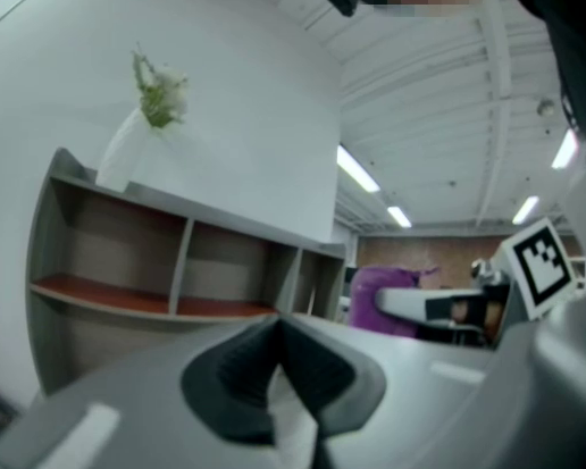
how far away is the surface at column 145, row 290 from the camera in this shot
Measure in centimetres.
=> 33.5
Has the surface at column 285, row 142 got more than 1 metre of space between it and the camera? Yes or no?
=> no
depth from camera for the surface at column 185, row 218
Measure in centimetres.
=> 32.2
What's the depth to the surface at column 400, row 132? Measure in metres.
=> 1.769
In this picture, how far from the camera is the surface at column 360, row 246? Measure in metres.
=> 6.092
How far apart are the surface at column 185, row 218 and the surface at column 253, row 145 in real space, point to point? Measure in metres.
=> 0.382
